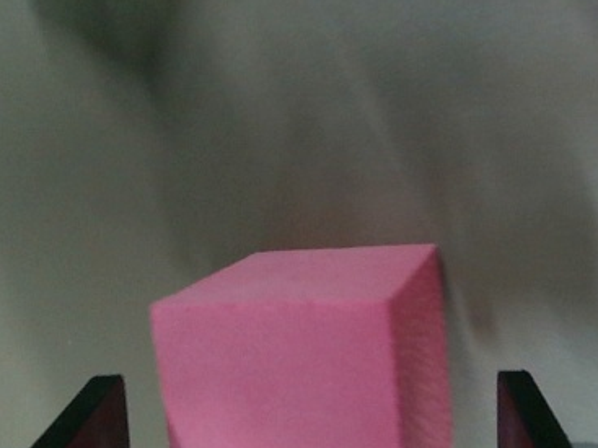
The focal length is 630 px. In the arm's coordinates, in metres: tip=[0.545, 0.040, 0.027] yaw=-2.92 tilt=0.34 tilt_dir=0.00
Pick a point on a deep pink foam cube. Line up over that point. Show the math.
Deep pink foam cube: pixel (303, 386)
Spot straight below the gripper: (314, 381)
Offset right in the picture ≈ 0.011 m
Offset up in the picture ≈ 0.014 m
Picture right, in the arm's axes = (cos(yaw), sin(yaw)) = (cos(-2.92), sin(-2.92)) = (-0.976, -0.220)
Picture up, in the arm's axes = (-sin(yaw), cos(yaw)) = (0.220, -0.976)
Move = offset right × picture right + offset up × picture up = 0.011 × (-0.976, -0.220) + 0.014 × (0.220, -0.976) = (-0.008, -0.016) m
Target = tip + move = (0.545, 0.040) + (-0.008, -0.016) = (0.537, 0.024) m
Distance to move = √((-0.008)² + (-0.016)²) = 0.018 m
Lined up to begin with (within 0.02 m)? 0.018 < 0.02, so yes
